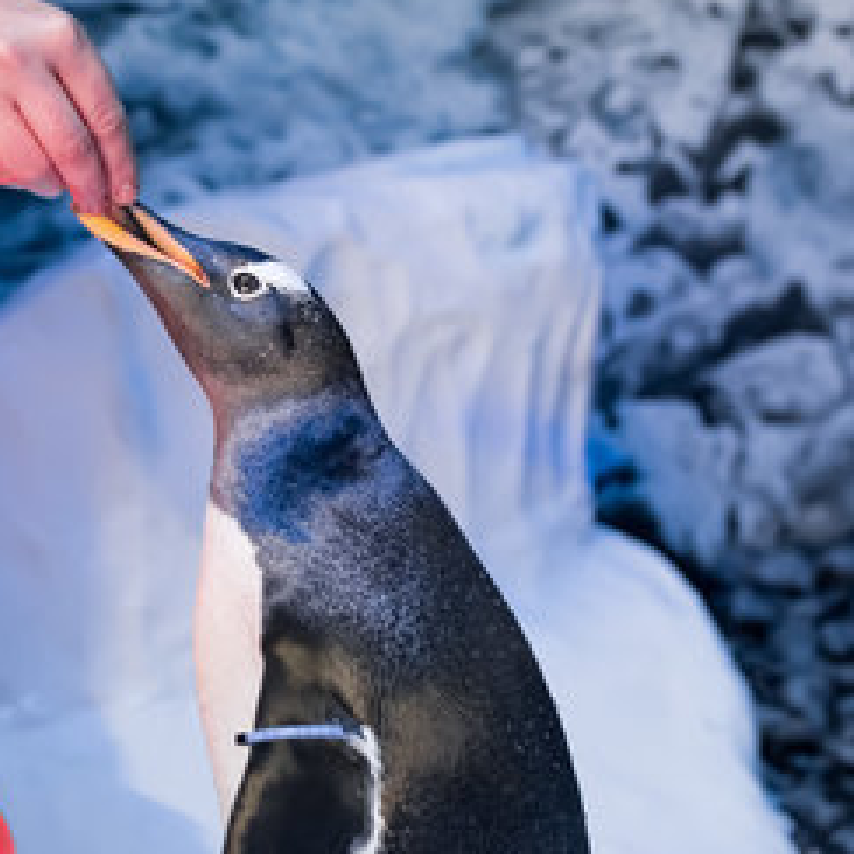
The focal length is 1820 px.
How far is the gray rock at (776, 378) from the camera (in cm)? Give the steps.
Edges: (704, 379), (847, 379)
Actual size ≈ 17.9 cm
Size in pixels = 847 - 704 = 143 px
Depth = focal length * actual size / size in pixels = 1820 * 17.9 / 143 = 227.8 cm
